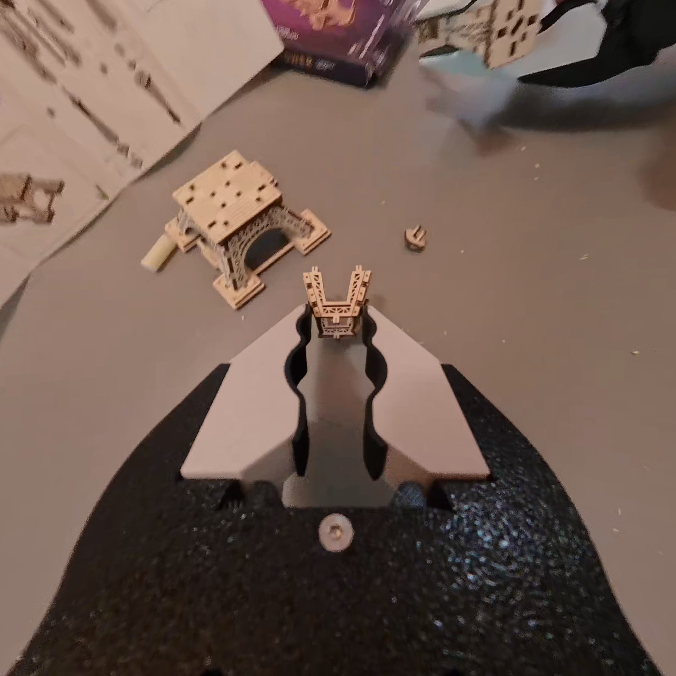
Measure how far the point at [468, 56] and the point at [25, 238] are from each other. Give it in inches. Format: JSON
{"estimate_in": 12.1}
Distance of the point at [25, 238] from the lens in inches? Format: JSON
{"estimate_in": 7.4}
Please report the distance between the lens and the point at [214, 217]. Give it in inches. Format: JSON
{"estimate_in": 6.4}
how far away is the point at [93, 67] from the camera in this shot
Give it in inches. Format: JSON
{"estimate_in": 7.0}
